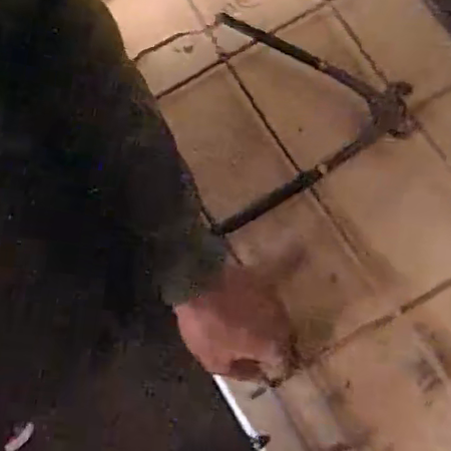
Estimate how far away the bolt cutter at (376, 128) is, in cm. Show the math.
Edge pixels: (227, 13), (227, 236)
True size across the line of sight ≈ 20.9 cm
Size in pixels = 236 - 13 = 223 px
Focal length ≈ 580 px
Distance = focal length · true size / size in pixels = 580 · 20.9 / 223 = 54.4 cm
